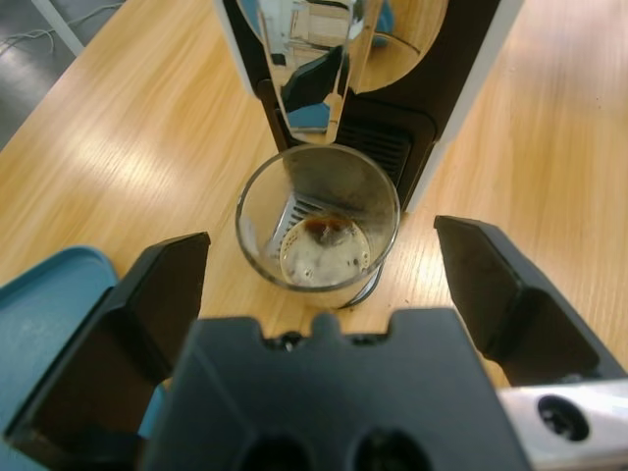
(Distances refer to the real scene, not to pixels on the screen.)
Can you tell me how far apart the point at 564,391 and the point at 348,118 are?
12.1 cm

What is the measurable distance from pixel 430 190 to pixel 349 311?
123 mm

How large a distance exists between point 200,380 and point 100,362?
0.035 metres

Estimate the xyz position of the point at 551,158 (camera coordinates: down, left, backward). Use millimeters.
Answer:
(-83, -200, -249)

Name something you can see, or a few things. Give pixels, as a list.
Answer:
- coffee (326, 250)
- upright glass (319, 224)

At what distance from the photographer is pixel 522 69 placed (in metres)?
0.283

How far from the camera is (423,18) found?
0.260 feet

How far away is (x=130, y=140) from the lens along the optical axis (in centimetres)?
28.3

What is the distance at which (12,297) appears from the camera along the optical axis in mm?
235

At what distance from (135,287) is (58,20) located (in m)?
1.697

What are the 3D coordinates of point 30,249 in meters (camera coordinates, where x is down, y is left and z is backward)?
(-0.004, 0.255, -0.251)

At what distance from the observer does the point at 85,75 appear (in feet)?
1.041

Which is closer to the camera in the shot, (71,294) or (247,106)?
(71,294)

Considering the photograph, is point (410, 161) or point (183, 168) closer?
point (410, 161)

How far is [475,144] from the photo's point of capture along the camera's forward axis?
0.259m

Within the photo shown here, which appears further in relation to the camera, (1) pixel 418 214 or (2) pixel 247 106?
(2) pixel 247 106

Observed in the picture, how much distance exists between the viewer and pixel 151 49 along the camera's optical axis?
324 millimetres

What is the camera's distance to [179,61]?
1.033ft
